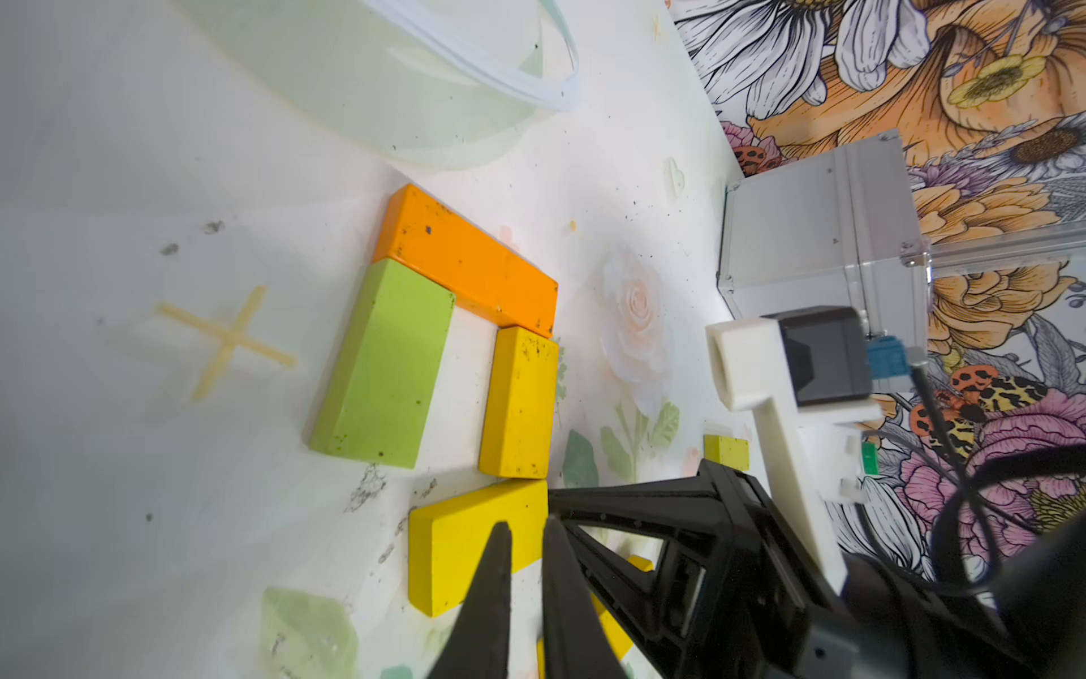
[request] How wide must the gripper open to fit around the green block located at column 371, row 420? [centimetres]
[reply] 3.1 cm.
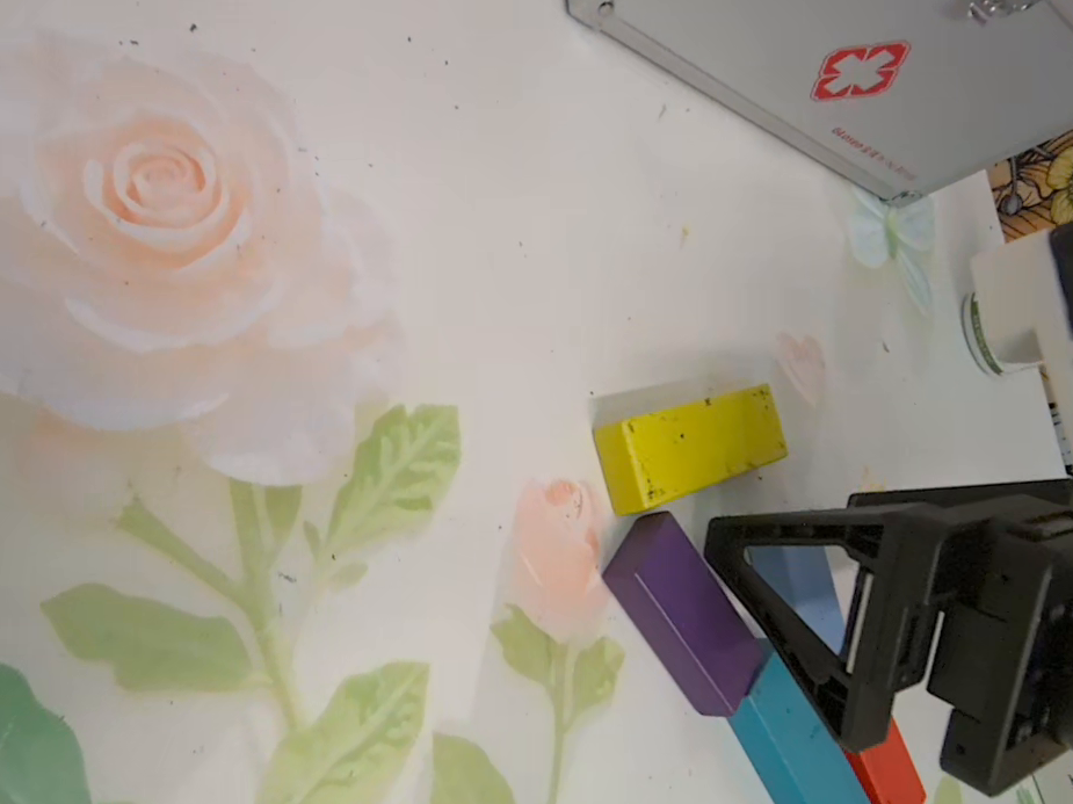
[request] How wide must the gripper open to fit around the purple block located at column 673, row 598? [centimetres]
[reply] 3.3 cm.
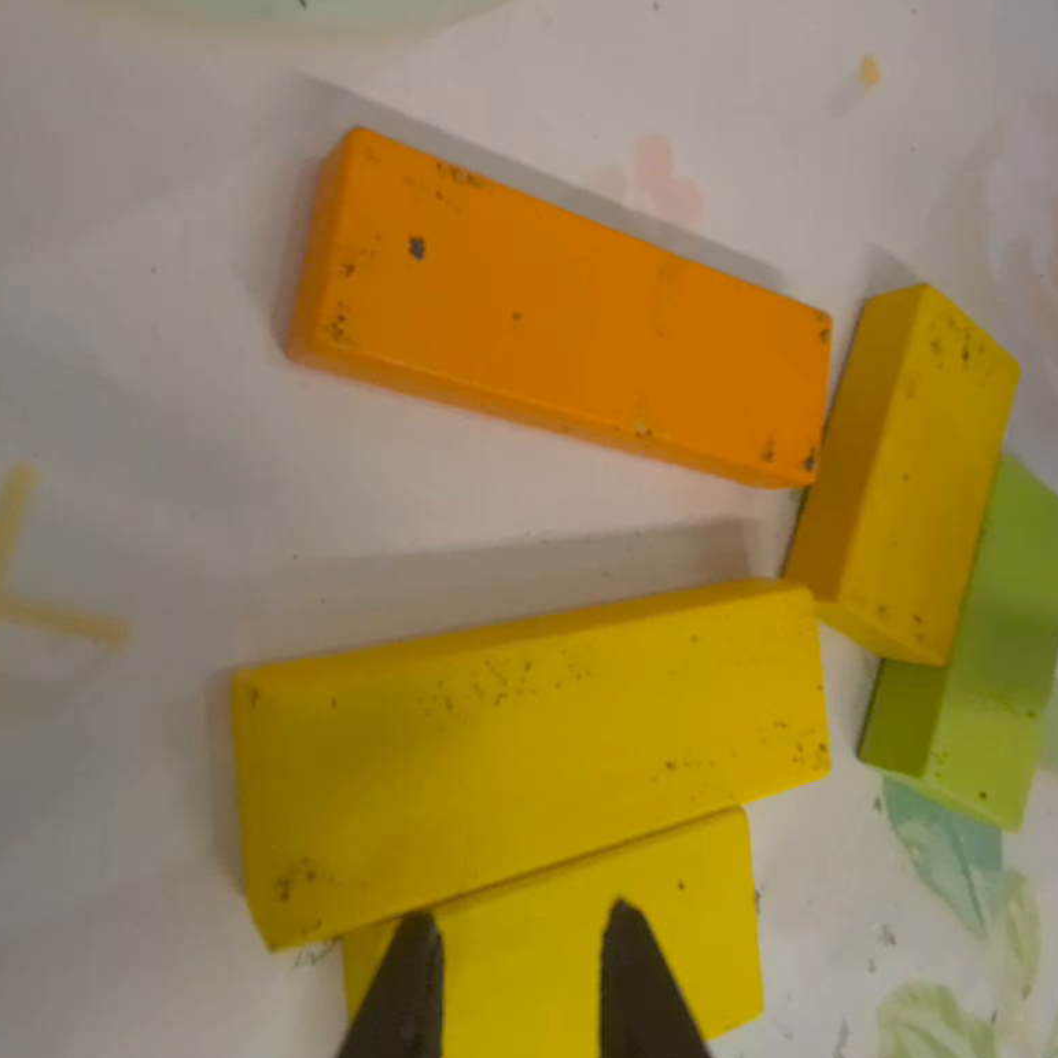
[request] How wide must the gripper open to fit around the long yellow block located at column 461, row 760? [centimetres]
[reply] 3.2 cm.
